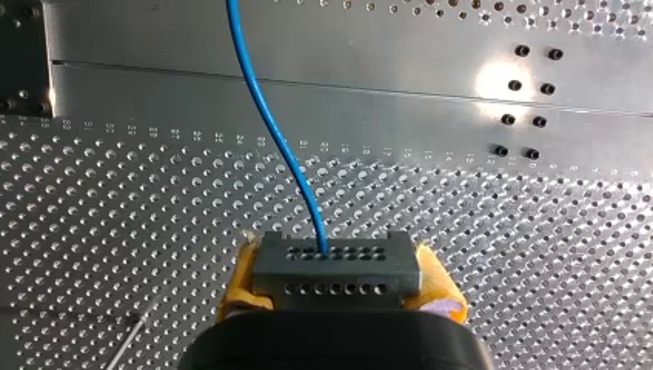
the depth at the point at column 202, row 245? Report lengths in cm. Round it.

47

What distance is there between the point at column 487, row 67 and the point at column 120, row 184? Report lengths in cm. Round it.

36

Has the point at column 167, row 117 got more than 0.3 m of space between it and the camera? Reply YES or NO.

YES

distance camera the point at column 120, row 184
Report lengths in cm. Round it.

45

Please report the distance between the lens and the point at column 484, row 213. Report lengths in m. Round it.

0.46

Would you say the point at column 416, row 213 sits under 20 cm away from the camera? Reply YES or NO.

NO

